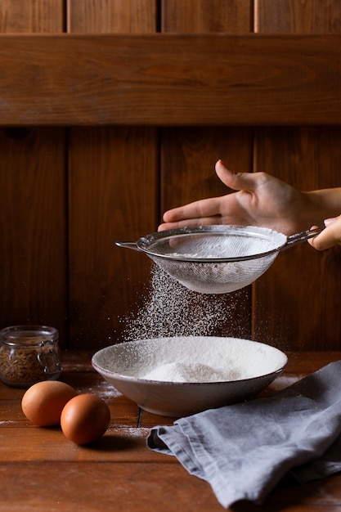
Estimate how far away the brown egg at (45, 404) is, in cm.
127.5
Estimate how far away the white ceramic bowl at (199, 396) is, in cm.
138.1
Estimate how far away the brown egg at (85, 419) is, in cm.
122.5
